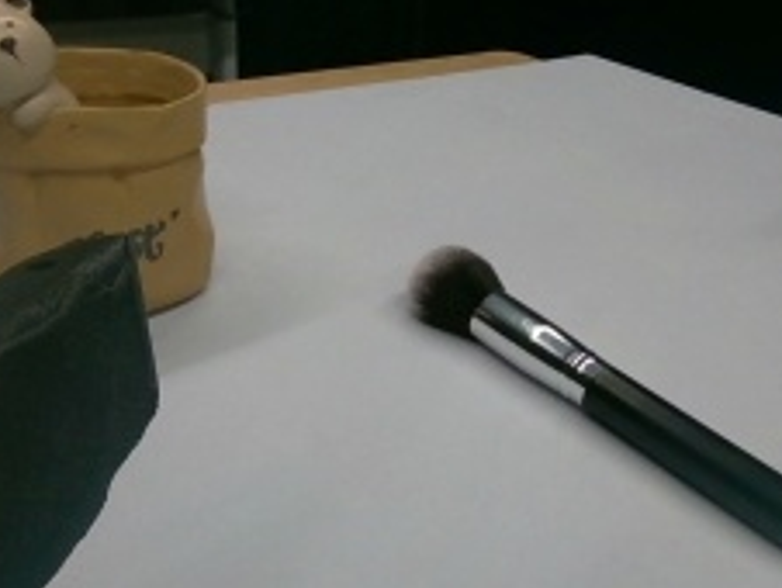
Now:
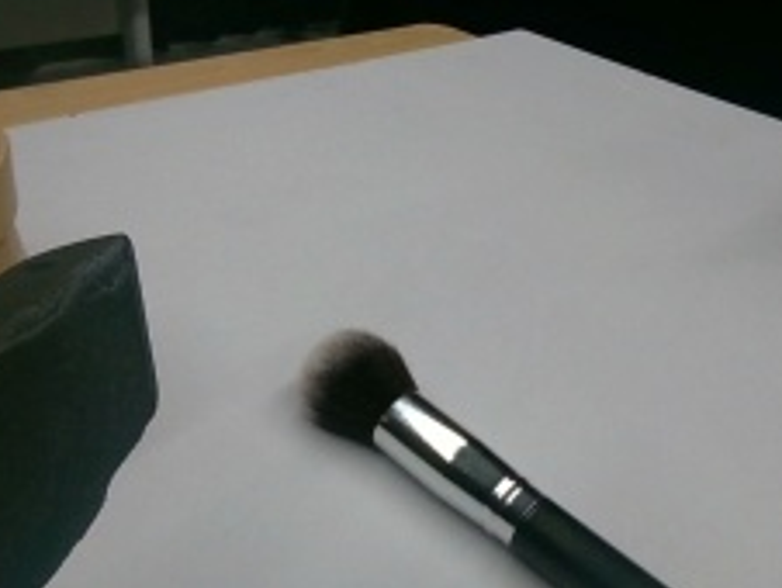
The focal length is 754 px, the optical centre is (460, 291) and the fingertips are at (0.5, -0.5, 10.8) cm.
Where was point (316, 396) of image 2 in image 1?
[424, 291]
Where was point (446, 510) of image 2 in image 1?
[529, 380]
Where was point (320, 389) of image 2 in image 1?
[427, 286]
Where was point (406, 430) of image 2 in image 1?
[497, 318]
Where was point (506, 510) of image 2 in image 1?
[579, 375]
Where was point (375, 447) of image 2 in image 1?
[470, 336]
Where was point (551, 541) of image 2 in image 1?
[615, 397]
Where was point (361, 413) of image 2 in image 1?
[460, 305]
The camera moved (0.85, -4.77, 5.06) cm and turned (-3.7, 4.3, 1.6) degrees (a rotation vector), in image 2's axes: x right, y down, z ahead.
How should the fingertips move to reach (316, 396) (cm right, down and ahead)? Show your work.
Match in image 1: (424, 291)
Lens distortion: small
With the camera's turn undone = (424, 291) rotated by (3.7, -4.3, -1.6) degrees = (366, 244)
Parallax in y = 244 - 396 = -152 px
Pixels from centre = 244 - 291 = -47 px
Depth = (focal length × move down - pixels from centre × move ahead) / parallax = (754 × (-4.77) - (-47) × 5.06) / (-152) = (-3596.58 - (-237.82)) / (-152) = -3358.76 / (-152) = 22.1 cm
Right of the camera = (x - centre x) × depth / focal length = (316 - 460) × 22.1 / 754 = -4.2 cm
Down from the camera = (y - centre y) × depth / focal length = (396 - 291) × 22.1 / 754 = 3.1 cm
From the fingertips = (right, down, depth) - fingertips = (-4.2, 3.1, 22.1) - (0.5, -0.5, 10.8) = (-4.7, 3.6, 11.3) cm
Between the fingers? no
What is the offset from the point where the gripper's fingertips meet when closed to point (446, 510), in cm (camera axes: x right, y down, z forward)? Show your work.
Match in image 1: (529, 380)
Lens distortion: small
With the camera's turn undone = (529, 380) rotated by (3.7, -4.3, -1.6) degrees = (474, 330)
Parallax in y = 330 - 510 = -180 px
Pixels from centre = 330 - 291 = 39 px
Depth = (focal length × move down - pixels from centre × move ahead) / parallax = (754 × (-4.77) - 39 × 5.06) / (-180) = (-3596.58 - 197.34) / (-180) = -3793.92 / (-180) = 21.1 cm
Right of the camera = (x - centre x) × depth / focal length = (446 - 460) × 21.1 / 754 = -0.4 cm
Down from the camera = (y - centre y) × depth / focal length = (510 - 291) × 21.1 / 754 = 6.1 cm
From the fingertips = (right, down, depth) - fingertips = (-0.4, 6.1, 21.1) - (0.5, -0.5, 10.8) = (-0.9, 6.6, 10.3) cm
Between the fingers? no
